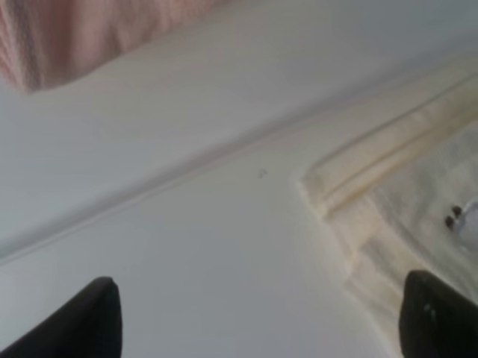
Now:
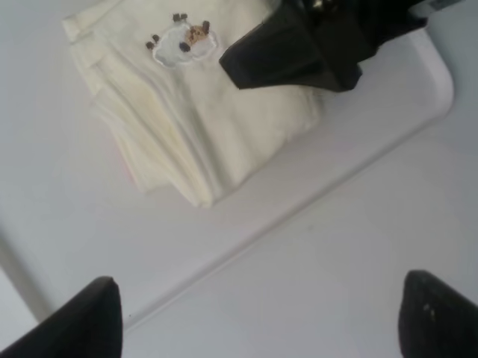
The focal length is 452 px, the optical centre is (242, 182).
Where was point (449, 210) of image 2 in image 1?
out of view
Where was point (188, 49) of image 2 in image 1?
out of view
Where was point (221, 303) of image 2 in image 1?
[88, 273]
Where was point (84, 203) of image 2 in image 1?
out of view
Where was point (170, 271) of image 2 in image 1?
[2, 214]
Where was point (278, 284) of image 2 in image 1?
[186, 257]
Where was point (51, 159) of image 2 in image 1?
out of view
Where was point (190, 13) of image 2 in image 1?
out of view
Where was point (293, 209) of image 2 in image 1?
[228, 142]
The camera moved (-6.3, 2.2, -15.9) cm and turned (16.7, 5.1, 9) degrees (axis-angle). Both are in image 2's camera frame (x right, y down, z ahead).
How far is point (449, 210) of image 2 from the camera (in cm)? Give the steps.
Match in image 1: out of view, so can't triangulate
Depth by eye ≈ 38.6 cm
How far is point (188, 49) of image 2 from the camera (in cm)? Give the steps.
Match in image 1: out of view, so can't triangulate
Depth by eye ≈ 27.1 cm
